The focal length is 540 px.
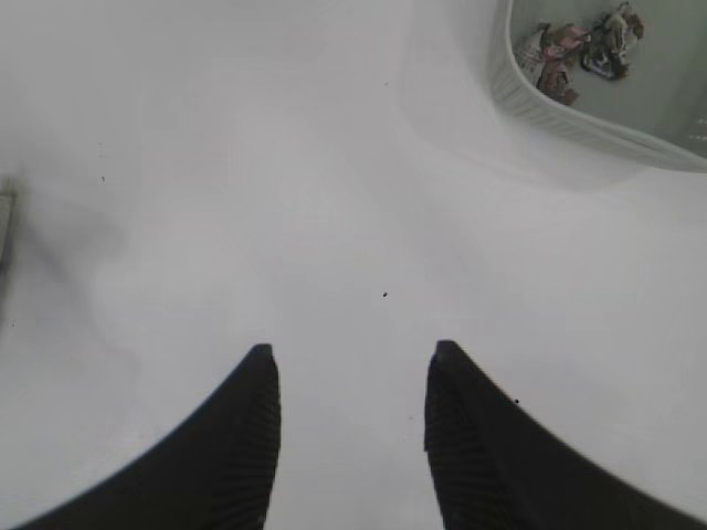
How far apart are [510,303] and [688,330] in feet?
0.354

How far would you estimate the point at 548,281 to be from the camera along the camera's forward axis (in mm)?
331

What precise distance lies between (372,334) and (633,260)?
0.536 feet

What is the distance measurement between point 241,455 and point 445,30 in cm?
29.7

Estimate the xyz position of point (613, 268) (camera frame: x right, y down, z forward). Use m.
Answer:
(0.155, 0.015, 0.330)

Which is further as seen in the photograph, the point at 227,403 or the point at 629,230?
the point at 629,230

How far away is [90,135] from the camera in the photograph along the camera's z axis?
0.332 meters

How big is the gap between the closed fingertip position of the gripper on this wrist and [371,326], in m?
0.216

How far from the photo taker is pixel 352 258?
33.3 cm

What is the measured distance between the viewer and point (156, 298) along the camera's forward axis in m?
0.337

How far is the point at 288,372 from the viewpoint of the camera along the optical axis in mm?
338

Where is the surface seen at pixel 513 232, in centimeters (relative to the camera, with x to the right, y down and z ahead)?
(9.5, -0.7, 33.0)

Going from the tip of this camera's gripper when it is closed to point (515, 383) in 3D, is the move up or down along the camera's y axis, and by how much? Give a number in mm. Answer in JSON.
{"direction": "down", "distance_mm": 60}

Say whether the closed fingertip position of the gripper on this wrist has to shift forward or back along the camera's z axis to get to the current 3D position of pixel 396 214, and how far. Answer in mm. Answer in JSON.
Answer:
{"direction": "forward", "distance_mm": 210}

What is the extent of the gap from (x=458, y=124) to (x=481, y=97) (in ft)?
0.066

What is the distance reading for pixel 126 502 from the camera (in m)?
0.064

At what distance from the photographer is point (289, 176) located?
1.084ft

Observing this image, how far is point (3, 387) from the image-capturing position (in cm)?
34.2

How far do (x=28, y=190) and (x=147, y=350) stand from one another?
0.122 metres

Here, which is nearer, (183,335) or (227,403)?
(227,403)

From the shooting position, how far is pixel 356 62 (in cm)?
32.6

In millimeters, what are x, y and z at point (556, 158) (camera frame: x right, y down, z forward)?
(120, -52, 326)

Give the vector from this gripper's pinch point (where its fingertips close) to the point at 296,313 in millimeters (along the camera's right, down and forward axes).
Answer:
(-36, 17, 214)

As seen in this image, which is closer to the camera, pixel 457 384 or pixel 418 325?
pixel 457 384

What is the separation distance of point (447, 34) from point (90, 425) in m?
0.325
